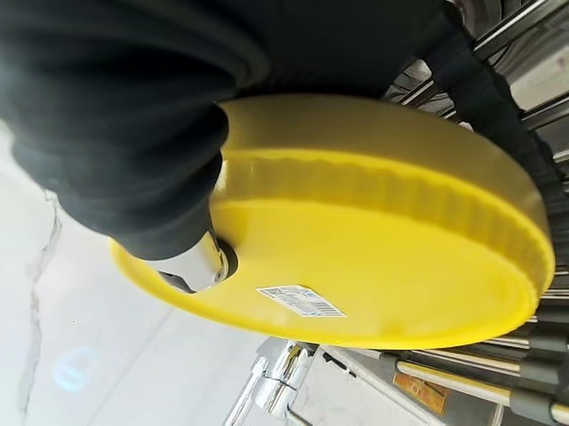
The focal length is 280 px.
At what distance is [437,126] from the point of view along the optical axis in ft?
0.278

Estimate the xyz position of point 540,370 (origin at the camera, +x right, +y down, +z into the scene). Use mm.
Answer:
(136, 72, 139)

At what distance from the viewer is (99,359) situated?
14.09 inches

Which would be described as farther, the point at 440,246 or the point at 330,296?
the point at 330,296

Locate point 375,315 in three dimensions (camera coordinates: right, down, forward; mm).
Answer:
(65, 55, 176)

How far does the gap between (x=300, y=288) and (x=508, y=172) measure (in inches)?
4.28

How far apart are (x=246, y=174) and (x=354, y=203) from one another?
0.033 m

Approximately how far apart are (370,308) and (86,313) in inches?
14.16

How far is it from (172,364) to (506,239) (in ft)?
1.362

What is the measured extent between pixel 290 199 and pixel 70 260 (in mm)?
388

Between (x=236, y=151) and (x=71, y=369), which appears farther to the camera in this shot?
(x=71, y=369)

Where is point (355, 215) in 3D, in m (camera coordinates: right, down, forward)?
(0.025, -0.004, 0.085)

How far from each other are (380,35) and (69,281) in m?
0.423

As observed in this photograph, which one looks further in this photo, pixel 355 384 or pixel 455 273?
pixel 355 384

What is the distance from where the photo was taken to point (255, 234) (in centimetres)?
11.9

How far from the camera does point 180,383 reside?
392mm

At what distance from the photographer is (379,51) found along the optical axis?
69 mm

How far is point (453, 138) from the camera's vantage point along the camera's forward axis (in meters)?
0.085

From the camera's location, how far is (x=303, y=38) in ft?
0.211

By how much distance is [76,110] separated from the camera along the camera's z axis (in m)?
0.039

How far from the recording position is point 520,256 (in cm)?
9.5

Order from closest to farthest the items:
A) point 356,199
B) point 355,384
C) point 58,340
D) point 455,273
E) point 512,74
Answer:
point 356,199, point 455,273, point 512,74, point 58,340, point 355,384

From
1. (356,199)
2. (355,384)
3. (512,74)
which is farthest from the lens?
(355,384)
